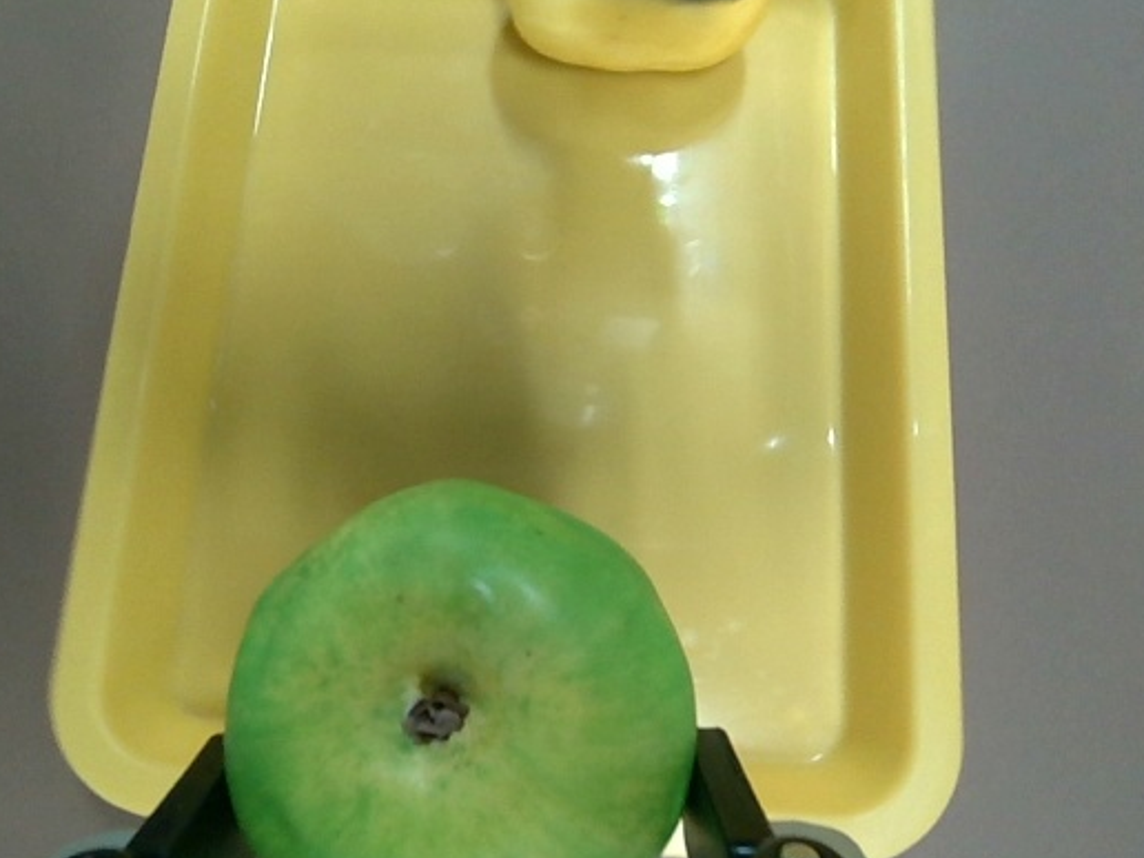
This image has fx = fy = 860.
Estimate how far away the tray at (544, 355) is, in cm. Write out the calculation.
Actual size ≈ 25.9 cm
Opposite edges: (105, 386), (950, 386)
Apparent size = 950 - 105 = 845 px
Depth = focal length · actual size / apparent size = 860 · 25.9 / 845 = 26.4 cm
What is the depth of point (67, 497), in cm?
28.3
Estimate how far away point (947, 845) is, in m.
0.26
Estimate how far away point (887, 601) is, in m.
0.26
